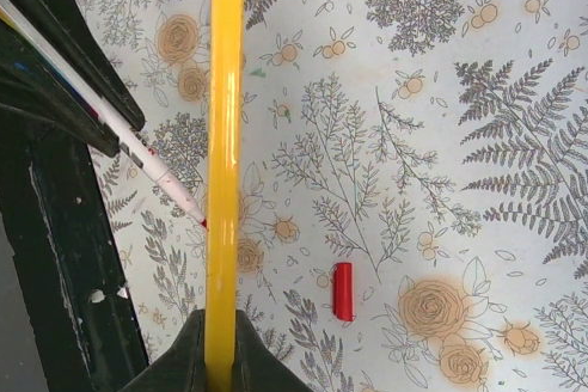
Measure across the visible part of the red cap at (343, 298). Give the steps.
Actual span ≈ 4.0 cm
Edge pixels: (343, 263), (343, 319)
Apparent span = 319 - 263 = 56 px
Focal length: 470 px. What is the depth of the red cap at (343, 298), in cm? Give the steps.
Distance from the camera = focal length × actual span / apparent span = 470 × 4.0 / 56 = 33.6 cm
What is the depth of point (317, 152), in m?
0.347
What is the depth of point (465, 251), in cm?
31.1
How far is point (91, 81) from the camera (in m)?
0.184
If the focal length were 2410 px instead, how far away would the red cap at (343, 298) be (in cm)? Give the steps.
Distance from the camera = focal length × actual span / apparent span = 2410 × 4.0 / 56 = 172.1 cm
